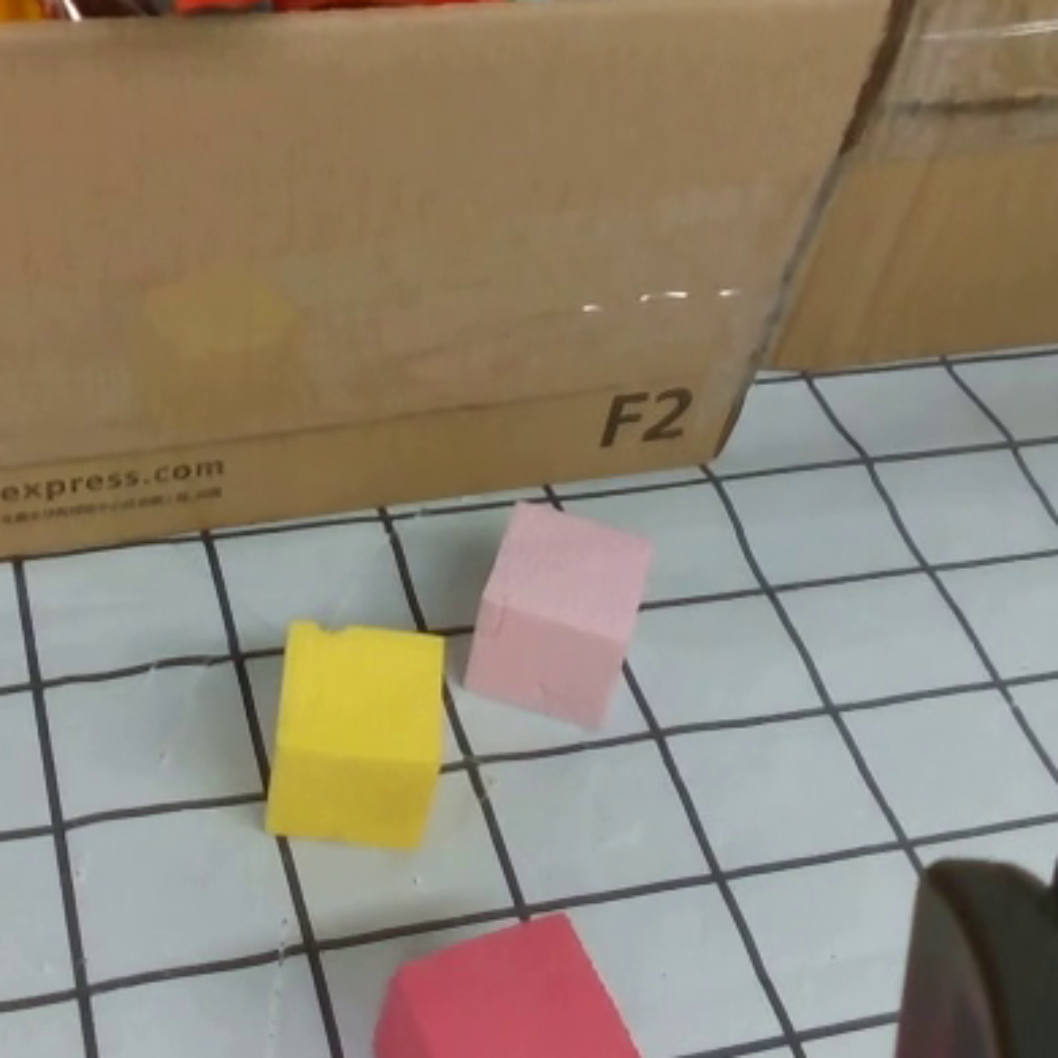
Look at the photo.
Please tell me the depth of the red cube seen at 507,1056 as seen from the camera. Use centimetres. 31.6 centimetres
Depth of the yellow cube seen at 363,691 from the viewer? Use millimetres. 373 millimetres
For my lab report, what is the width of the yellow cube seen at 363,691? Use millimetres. 37 millimetres
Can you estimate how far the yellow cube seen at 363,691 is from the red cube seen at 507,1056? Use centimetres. 9.2 centimetres
